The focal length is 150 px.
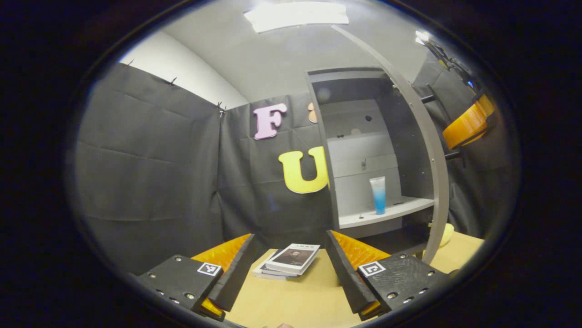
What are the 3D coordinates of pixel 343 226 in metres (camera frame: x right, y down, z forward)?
(0.162, 0.207, 0.377)

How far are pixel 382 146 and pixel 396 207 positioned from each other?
1.266 feet

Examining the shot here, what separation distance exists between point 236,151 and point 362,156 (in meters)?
0.95

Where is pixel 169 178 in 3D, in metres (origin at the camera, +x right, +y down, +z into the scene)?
(-0.754, 0.091, 0.681)

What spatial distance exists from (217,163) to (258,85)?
2235mm

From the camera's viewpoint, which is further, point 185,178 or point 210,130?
point 210,130

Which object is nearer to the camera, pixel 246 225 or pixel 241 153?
pixel 246 225

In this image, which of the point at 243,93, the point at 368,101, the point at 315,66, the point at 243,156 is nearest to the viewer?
the point at 368,101

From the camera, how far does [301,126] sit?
1.11m

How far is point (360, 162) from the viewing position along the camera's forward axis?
0.67 meters

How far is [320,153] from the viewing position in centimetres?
97.4

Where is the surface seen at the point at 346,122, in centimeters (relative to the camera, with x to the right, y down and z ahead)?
(31.4, -26.7, 72.5)

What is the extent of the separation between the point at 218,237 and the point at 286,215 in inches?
22.56

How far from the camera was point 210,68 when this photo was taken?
1.68 meters

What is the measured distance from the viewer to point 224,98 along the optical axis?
2.03 m

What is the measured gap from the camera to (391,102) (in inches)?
20.28

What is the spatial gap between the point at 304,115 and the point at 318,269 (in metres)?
1.22

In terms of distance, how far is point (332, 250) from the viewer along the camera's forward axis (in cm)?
11.3

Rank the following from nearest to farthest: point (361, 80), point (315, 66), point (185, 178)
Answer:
point (361, 80) → point (185, 178) → point (315, 66)

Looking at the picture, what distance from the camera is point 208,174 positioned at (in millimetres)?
1030

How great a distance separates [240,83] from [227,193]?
247.4cm

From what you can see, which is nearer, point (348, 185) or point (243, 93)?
point (348, 185)

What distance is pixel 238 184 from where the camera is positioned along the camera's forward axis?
106.0 centimetres
